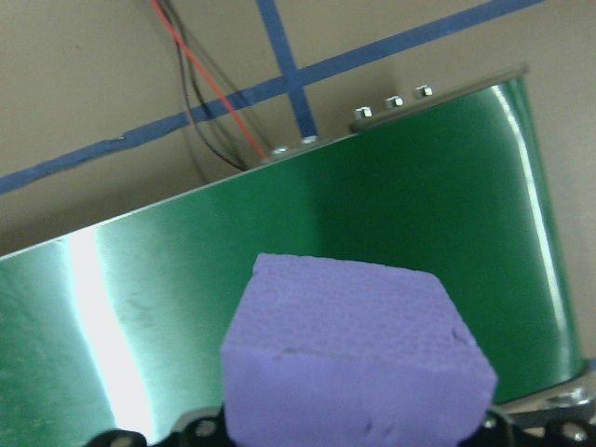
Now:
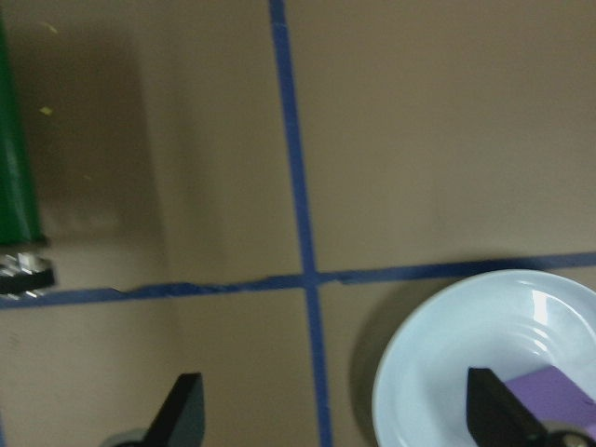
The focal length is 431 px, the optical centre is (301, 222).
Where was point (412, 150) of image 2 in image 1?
out of view
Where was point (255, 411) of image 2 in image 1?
out of view
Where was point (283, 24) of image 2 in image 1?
out of view
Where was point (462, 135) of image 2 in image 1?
out of view
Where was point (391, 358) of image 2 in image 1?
out of view
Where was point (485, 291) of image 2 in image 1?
out of view
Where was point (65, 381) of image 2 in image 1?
out of view
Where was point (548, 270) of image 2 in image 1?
out of view
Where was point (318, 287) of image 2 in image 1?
out of view
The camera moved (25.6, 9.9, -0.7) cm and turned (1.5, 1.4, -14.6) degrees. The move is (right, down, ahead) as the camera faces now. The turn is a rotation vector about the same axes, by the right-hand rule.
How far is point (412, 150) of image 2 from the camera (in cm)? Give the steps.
In image 1: out of view, so can't triangulate
Estimated depth ≈ 28.7 cm
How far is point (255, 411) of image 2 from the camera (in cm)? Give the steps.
In image 1: out of view, so can't triangulate
Estimated depth ≈ 31.6 cm
